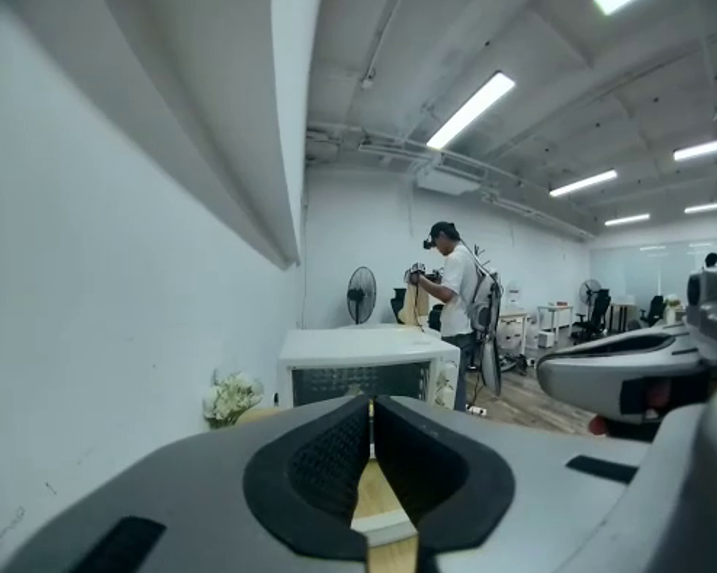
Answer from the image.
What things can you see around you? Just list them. Countertop oven, pale flowers, standing fans, a person, chairs, desks, ceiling lights
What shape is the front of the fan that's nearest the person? Round, looking oval from this angle
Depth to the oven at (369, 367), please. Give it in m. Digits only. 0.47
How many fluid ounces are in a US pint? 16 fluid ounces
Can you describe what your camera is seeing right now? Beyond my gripper's dark fingers there is a white countertop oven by a wall, and behind it a person in a cap and white shirt stands in a bright workshop-like room.
